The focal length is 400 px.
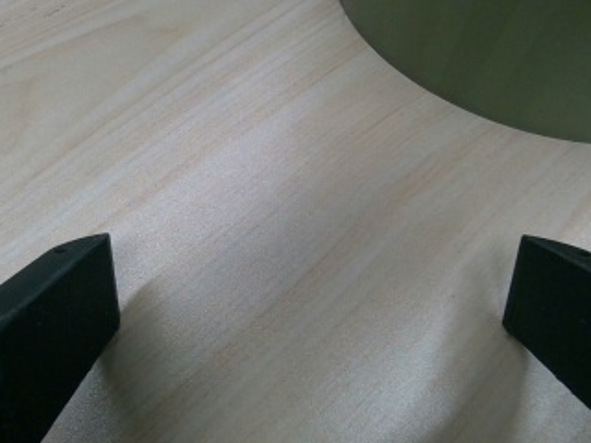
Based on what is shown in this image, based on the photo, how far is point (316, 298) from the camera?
10.1 centimetres

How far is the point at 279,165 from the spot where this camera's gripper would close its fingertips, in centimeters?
2.6

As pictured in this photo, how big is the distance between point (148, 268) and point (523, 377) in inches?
3.72

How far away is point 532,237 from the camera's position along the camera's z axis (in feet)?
0.284

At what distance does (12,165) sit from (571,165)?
0.166 m

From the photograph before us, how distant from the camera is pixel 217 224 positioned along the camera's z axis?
0.109 metres

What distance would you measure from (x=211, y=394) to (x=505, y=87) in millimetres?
112

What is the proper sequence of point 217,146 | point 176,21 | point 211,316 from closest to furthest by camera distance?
point 211,316 < point 217,146 < point 176,21

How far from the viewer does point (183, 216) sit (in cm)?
10.9

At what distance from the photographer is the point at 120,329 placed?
0.312ft

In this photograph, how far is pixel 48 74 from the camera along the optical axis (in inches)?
5.14

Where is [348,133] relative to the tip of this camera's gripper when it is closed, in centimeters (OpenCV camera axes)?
(1.2, -3.4, 1.0)

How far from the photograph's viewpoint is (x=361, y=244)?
108mm

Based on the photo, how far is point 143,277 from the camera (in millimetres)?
101

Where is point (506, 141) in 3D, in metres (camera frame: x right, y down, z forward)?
(0.064, -0.025, 0.125)

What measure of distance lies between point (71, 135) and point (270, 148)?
6.2cm

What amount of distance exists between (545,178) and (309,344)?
0.085 m

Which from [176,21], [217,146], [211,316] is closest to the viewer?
[211,316]

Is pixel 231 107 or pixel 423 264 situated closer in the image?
pixel 423 264

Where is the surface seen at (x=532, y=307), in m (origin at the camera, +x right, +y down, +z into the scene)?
(0.049, 0.018, 0.085)

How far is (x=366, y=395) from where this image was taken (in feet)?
0.301

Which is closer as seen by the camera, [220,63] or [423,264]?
[423,264]

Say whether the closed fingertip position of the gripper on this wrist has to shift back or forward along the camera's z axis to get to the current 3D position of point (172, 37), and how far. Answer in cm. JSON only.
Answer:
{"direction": "forward", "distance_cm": 2.6}

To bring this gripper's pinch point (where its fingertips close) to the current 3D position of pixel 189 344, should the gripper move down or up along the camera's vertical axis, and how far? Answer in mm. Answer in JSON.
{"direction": "down", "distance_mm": 22}

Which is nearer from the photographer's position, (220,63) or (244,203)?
(244,203)

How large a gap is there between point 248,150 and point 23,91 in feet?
0.259

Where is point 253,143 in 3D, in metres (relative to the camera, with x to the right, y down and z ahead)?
(-0.013, -0.024, 0.121)
